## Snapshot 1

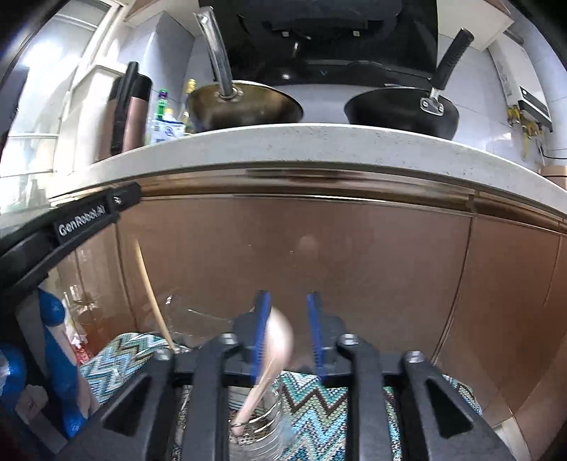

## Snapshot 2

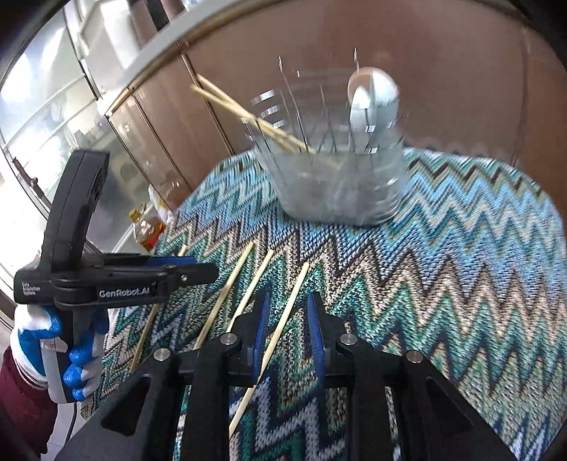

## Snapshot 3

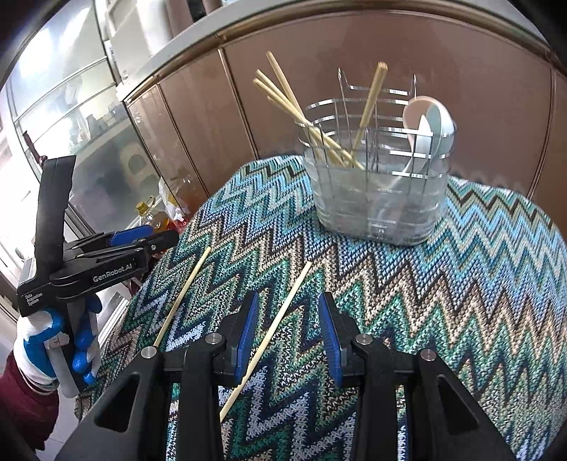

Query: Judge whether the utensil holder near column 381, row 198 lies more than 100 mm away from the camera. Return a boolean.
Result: true
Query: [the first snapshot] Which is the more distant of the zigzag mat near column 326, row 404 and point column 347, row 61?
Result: point column 347, row 61
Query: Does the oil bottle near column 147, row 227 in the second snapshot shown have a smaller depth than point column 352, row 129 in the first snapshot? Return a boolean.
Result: false
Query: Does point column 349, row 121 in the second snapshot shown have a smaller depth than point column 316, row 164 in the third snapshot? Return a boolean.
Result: true
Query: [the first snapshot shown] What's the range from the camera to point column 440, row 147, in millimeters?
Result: 187
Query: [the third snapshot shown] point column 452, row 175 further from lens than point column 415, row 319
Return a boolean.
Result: true
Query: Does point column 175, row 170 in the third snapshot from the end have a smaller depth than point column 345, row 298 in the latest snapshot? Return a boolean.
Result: false
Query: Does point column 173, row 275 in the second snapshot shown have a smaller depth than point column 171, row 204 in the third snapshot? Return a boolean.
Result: true
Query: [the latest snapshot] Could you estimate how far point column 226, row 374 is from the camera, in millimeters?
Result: 64
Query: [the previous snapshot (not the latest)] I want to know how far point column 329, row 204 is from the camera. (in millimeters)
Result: 214
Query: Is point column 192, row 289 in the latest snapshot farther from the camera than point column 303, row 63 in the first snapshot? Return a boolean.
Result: false
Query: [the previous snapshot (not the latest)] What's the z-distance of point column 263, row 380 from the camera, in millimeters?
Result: 154
